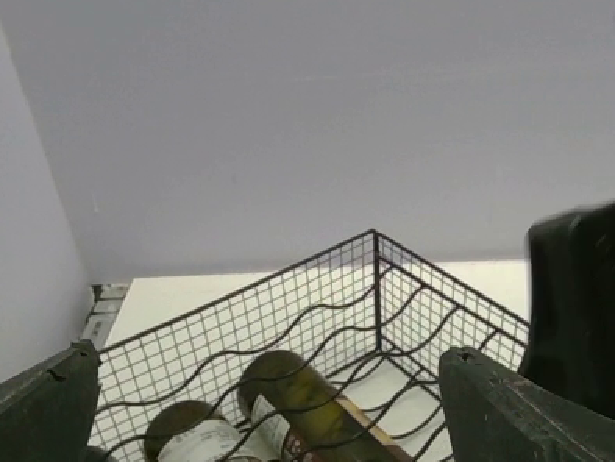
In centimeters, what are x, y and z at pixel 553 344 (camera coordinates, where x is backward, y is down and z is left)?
(-17.1, 3.2, -7.0)

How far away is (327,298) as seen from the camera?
0.721 meters

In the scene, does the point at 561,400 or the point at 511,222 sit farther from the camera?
the point at 511,222

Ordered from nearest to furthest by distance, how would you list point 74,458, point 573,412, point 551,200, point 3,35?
point 573,412, point 74,458, point 3,35, point 551,200

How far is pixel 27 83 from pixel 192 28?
0.195 meters

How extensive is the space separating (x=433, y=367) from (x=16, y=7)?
0.559 meters

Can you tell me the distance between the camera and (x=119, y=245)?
2.561 feet

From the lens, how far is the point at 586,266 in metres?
0.156

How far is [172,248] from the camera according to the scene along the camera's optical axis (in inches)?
30.72

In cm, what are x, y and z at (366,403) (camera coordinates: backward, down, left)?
(-57.6, 16.6, -5.6)

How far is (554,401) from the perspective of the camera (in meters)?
0.102

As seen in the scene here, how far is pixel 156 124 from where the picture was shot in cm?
69.6

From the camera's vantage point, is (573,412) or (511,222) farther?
(511,222)

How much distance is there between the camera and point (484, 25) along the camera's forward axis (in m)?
0.636

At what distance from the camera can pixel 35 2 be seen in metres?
0.630

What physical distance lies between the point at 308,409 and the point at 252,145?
0.341 metres

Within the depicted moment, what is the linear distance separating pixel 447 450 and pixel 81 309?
492 millimetres

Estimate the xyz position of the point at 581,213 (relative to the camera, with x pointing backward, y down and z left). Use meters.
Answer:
(-0.159, -0.004, -0.070)

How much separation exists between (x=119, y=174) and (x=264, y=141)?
0.179 metres

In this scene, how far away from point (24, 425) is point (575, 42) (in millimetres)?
664

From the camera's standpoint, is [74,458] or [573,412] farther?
[74,458]

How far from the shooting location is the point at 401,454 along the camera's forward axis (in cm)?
43.0

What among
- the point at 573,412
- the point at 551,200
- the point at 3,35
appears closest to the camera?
the point at 573,412
